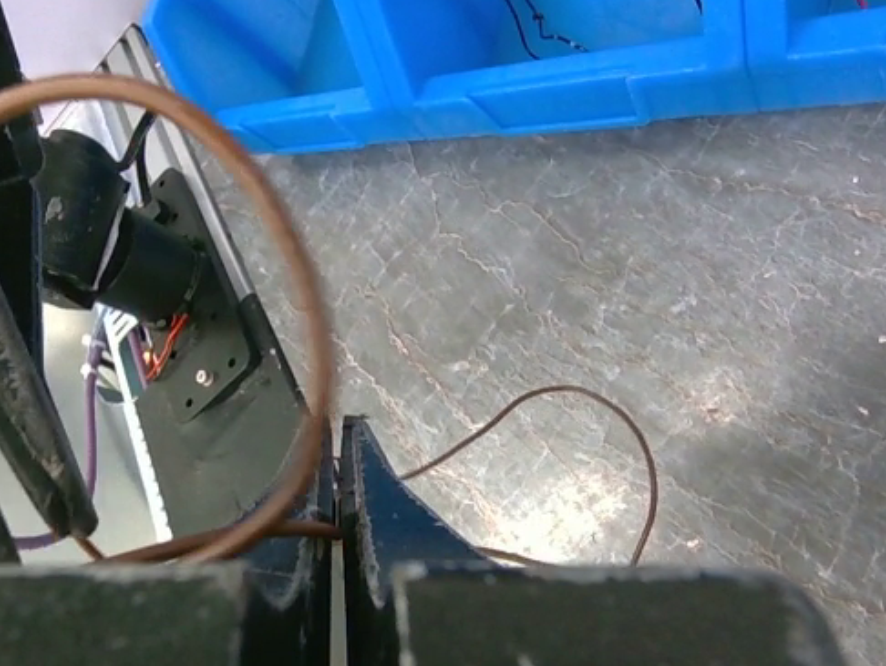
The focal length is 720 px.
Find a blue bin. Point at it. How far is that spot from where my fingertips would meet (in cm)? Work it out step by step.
Where the fingertips would meet: pixel (336, 437), depth ≈ 14.9 cm
Blue bin: pixel (442, 52), depth ≈ 34.2 cm
Forward = object depth − fingertip depth = 34.2 − 14.9 = 19.3 cm
Right of the fingertips ≈ 4.8 cm
Down from the fingertips ≈ -16.2 cm
Straight-line distance = √(forward² + right² + down²) = √(19.3² + 4.8² + (-16.2)²) = 25.7 cm
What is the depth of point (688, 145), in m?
0.305
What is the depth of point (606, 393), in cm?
29.6
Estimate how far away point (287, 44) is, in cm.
46.7
